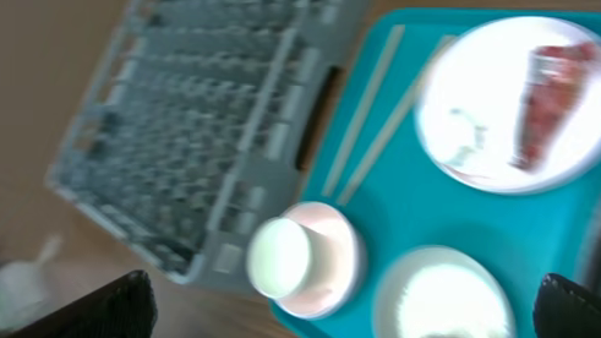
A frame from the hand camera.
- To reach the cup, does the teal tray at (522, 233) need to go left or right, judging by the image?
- left
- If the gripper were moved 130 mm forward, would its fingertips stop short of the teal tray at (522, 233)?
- yes
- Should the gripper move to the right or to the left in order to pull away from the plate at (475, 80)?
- left
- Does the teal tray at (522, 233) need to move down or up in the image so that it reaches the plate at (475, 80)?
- up
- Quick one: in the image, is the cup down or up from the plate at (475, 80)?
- down
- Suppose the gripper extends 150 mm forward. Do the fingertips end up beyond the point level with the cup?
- no
